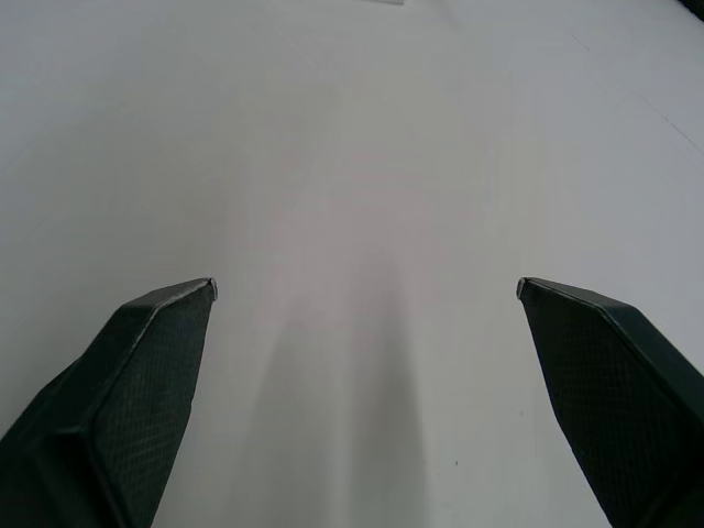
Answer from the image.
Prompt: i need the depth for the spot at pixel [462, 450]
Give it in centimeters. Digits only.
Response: 12.9

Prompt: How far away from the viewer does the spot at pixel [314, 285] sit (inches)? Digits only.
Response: 6.0

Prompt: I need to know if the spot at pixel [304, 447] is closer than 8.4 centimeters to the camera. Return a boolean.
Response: False

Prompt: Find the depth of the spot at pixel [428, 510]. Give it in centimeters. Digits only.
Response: 11.8

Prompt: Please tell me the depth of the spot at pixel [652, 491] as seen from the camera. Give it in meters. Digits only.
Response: 0.060

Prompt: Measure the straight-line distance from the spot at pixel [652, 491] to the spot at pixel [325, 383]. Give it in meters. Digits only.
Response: 0.088

